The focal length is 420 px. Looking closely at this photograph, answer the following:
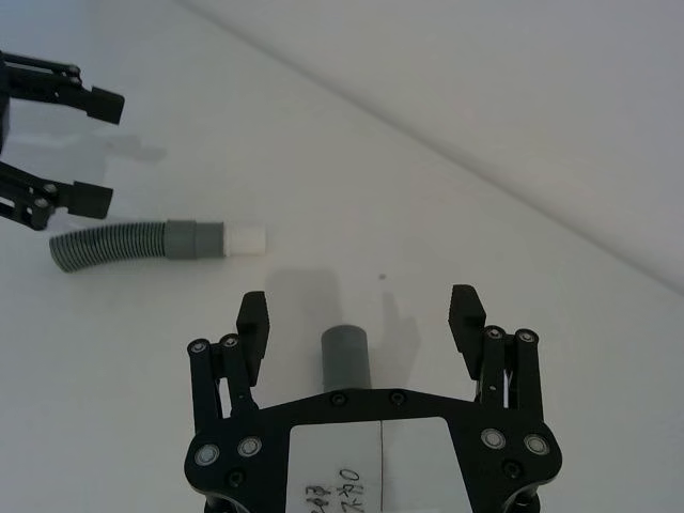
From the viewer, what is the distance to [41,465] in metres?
0.20

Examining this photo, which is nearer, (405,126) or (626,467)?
(626,467)

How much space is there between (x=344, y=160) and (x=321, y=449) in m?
0.29

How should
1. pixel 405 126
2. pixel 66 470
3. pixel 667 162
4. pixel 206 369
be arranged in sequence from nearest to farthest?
pixel 206 369 → pixel 66 470 → pixel 667 162 → pixel 405 126

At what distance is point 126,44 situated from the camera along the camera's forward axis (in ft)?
1.46

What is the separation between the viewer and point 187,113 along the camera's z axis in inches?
15.09

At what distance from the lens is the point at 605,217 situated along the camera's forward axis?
32.9 cm

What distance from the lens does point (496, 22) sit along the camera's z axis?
29.4cm

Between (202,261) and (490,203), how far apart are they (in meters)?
0.23

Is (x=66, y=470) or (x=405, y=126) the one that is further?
(x=405, y=126)

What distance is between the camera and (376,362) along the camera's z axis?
253 mm

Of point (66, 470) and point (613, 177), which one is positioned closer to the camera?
point (66, 470)

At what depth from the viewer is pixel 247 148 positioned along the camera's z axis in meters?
0.36

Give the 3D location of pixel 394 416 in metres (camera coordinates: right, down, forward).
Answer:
(0.013, 0.042, 0.110)

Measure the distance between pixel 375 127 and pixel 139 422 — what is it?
1.017 feet

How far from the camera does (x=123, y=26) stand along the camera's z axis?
0.47 metres

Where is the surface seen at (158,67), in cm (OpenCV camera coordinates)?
(-18.9, -19.3, 42.6)

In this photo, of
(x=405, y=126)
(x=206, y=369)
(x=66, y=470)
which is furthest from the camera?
(x=405, y=126)

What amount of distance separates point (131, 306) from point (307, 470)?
20.2 cm

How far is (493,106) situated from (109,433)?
33.9cm

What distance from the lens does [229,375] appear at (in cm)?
13.6

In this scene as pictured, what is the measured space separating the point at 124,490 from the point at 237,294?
0.12 metres

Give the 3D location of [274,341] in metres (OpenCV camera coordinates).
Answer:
(-0.042, 0.052, 0.254)
